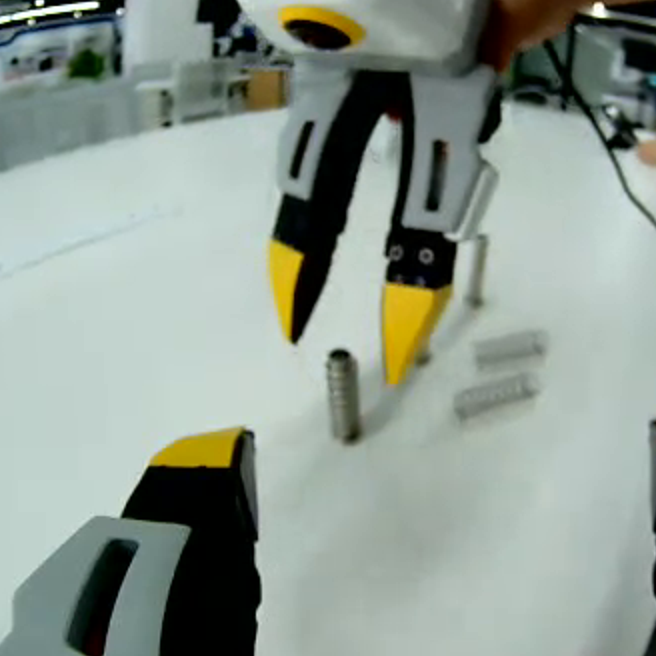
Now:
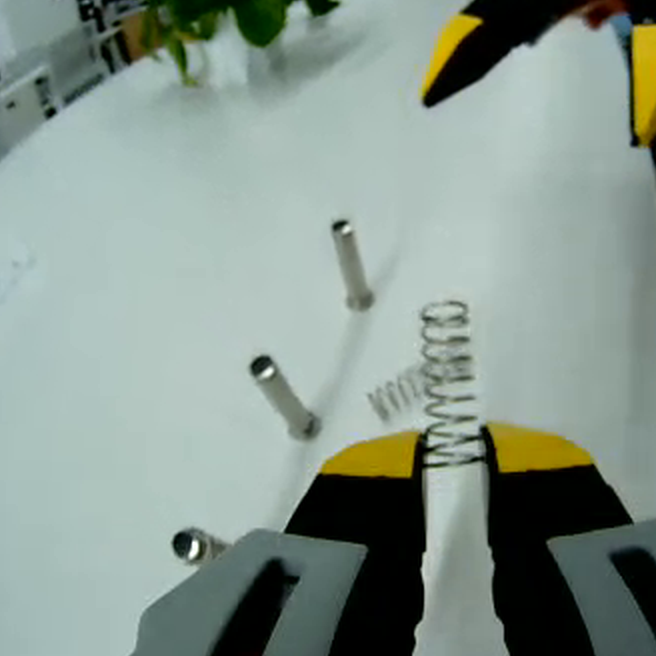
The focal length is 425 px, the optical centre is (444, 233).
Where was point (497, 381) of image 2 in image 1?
[562, 371]
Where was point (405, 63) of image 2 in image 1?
[519, 176]
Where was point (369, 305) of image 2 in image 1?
[478, 308]
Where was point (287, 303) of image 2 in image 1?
hidden
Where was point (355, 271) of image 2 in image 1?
[478, 278]
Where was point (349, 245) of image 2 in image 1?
[483, 256]
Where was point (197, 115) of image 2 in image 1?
hidden
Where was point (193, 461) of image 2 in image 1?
[316, 366]
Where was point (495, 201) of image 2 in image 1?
[577, 275]
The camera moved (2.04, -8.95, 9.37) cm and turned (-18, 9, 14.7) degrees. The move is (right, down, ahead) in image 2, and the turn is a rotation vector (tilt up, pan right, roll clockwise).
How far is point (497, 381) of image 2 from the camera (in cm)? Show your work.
In image 1: (562, 371)
Lens distortion: too large to triangulate
Estimated depth ~ 20.9 cm
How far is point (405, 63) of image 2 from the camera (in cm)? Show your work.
In image 1: (519, 176)
Lens distortion: too large to triangulate
Estimated depth ~ 57.8 cm
